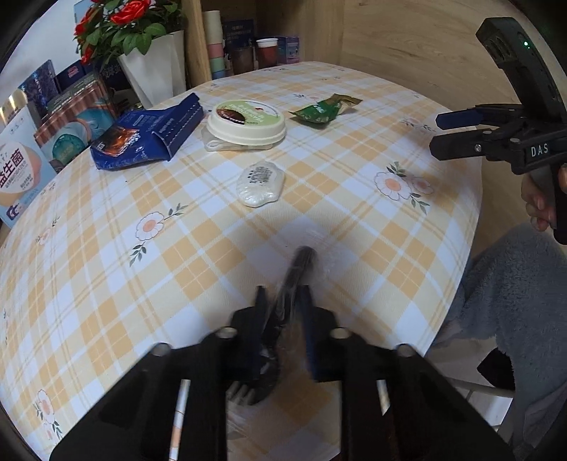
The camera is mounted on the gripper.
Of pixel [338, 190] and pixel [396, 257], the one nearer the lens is pixel [396, 257].
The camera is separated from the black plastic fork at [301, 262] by 14.4 cm.
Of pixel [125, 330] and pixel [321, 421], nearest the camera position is pixel [321, 421].
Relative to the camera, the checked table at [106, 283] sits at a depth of 13.5 cm.
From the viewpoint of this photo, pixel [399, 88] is 41.5 cm away.
